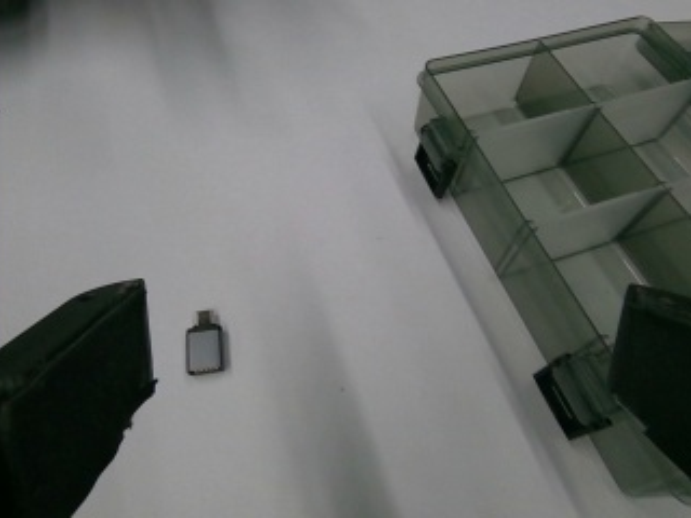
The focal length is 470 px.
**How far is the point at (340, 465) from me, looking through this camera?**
I'd estimate 175 mm.

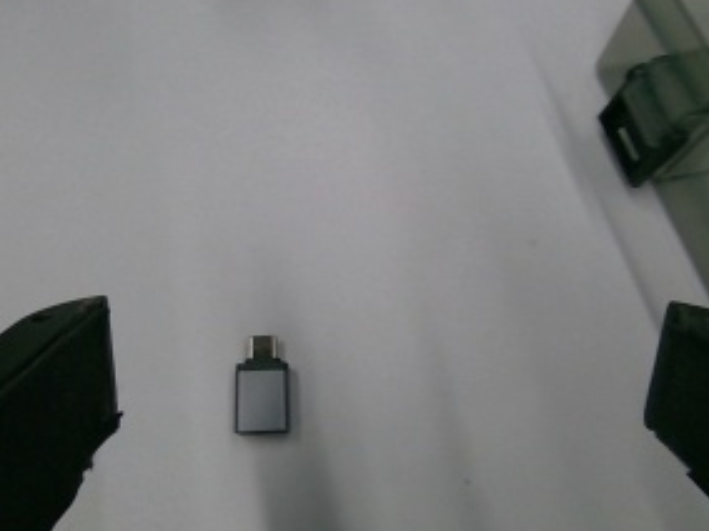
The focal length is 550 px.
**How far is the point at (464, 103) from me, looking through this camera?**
I'd estimate 191 mm.

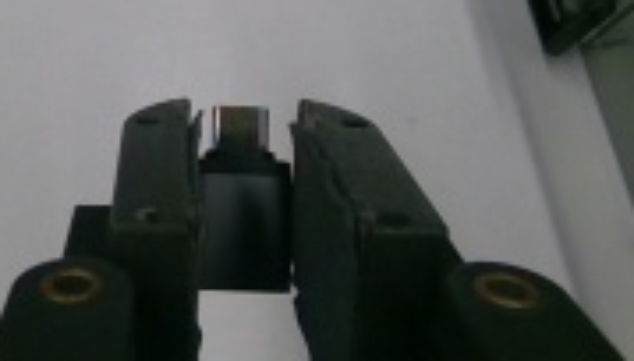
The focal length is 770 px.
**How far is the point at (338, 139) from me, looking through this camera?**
I'd estimate 89 mm.

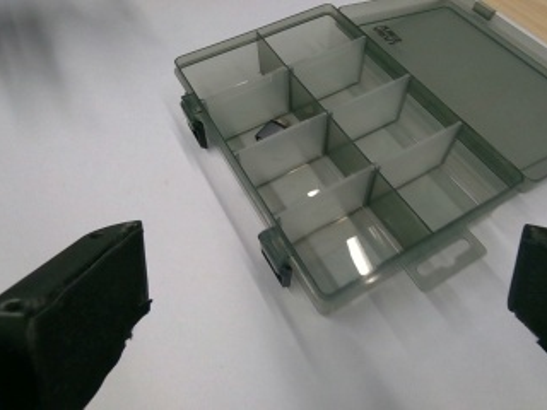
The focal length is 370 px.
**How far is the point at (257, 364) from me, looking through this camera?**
I'd estimate 194 mm.

